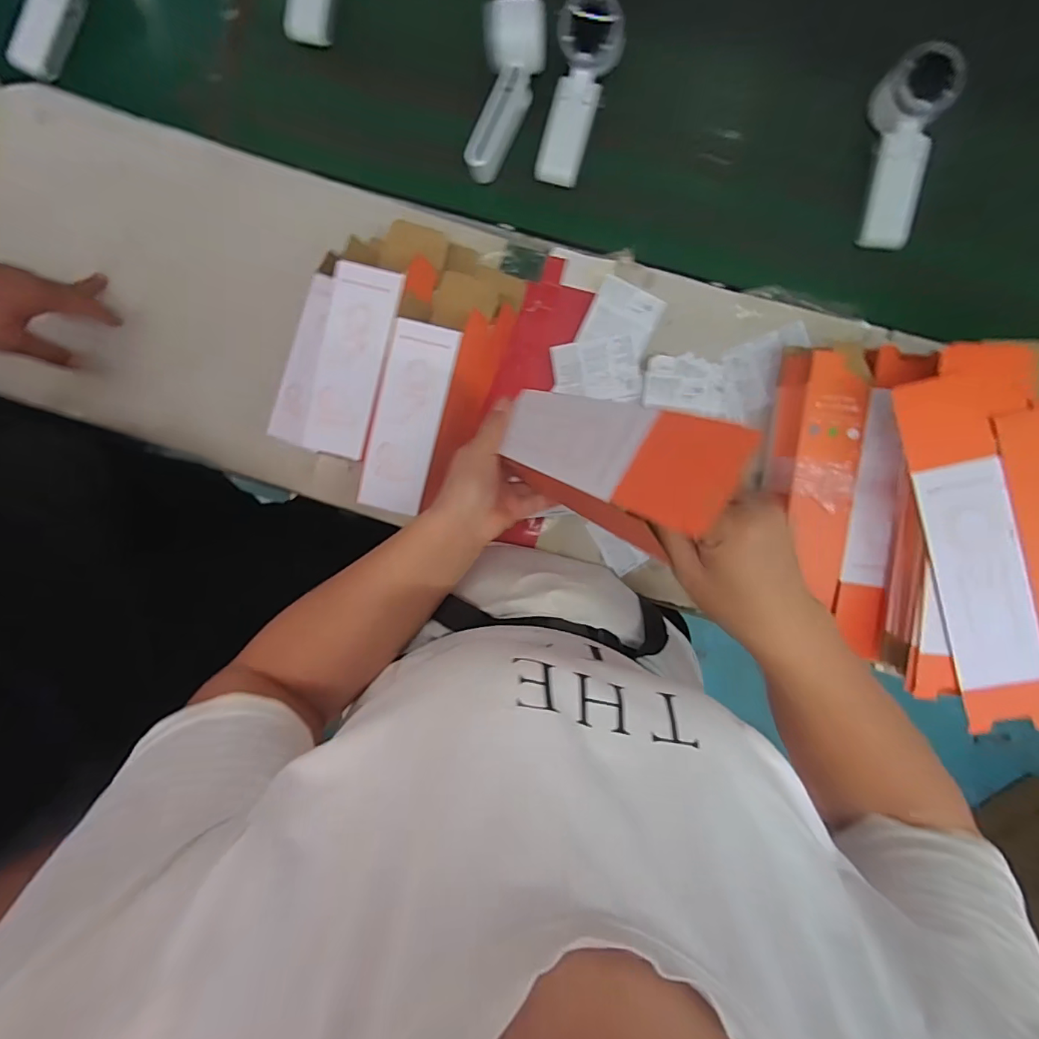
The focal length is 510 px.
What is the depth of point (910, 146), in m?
0.489
